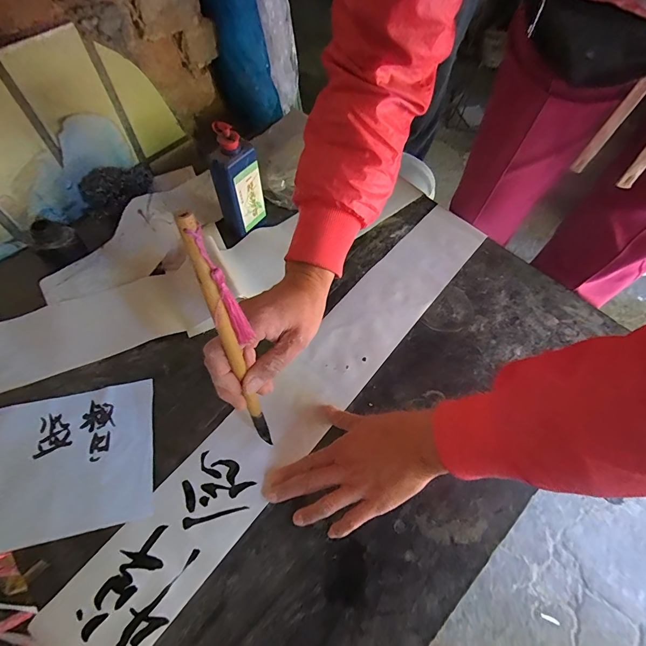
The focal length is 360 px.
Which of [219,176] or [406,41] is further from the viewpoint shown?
[219,176]

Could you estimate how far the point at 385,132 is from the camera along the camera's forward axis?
340 mm

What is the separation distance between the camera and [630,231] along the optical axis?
52.1 cm

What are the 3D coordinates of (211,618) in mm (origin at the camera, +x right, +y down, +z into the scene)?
(-100, 266, 328)

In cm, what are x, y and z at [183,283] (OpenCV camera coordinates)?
(-18.8, -5.3, 49.2)

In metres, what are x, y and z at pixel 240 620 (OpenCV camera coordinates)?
(-0.074, 0.268, 0.328)

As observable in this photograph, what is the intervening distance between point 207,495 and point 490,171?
0.560m

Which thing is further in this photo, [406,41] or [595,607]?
[595,607]

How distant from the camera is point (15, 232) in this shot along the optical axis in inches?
20.78

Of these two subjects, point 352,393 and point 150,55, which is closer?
point 352,393

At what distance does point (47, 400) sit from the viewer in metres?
0.416

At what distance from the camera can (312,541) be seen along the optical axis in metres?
0.358

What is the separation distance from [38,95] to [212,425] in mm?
477

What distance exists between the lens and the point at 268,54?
664 millimetres

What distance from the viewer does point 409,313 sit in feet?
1.603

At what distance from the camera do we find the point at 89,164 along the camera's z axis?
555mm

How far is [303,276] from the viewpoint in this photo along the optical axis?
1.121 ft

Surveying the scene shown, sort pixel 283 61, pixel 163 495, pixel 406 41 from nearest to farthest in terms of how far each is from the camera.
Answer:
pixel 406 41 → pixel 163 495 → pixel 283 61

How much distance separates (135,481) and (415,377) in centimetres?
32.9

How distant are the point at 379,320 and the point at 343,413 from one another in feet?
0.458

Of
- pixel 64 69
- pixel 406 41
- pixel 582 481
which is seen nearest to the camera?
pixel 582 481

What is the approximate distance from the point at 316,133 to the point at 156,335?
302mm

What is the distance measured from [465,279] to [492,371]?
0.143 m
